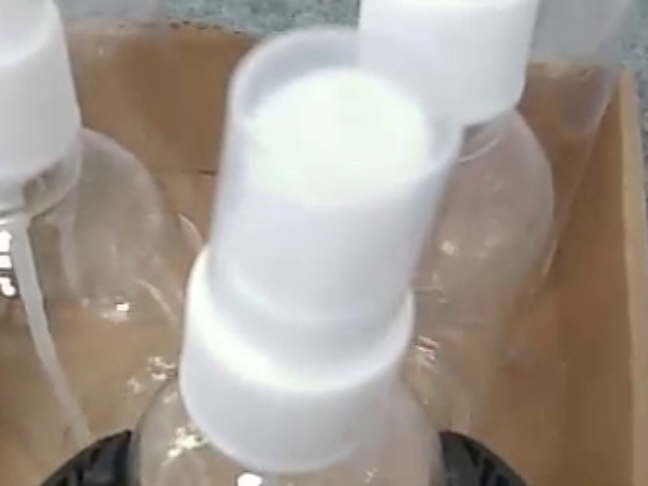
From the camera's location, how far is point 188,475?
0.109 metres

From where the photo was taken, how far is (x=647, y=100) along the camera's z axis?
283mm

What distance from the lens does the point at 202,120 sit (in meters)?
0.250

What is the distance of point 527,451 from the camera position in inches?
8.25

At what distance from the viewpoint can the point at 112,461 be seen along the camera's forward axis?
0.391ft

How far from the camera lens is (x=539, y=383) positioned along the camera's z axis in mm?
220

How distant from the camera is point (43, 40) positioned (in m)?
0.109
